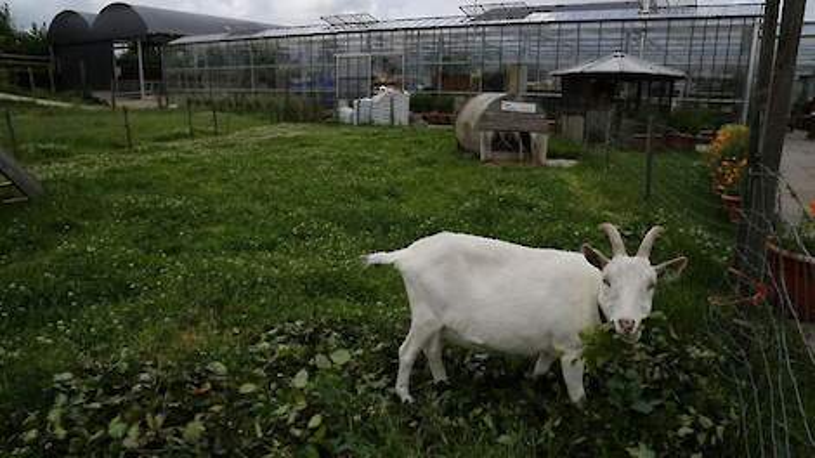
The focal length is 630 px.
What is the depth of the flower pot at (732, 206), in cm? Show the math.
Endpoints: (731, 194), (731, 221)
Actual size ~ 34.6 cm
Size in pixels = 221 - 194 = 27 px
Distance = focal length * actual size / size in pixels = 630 * 34.6 / 27 = 807.3 cm
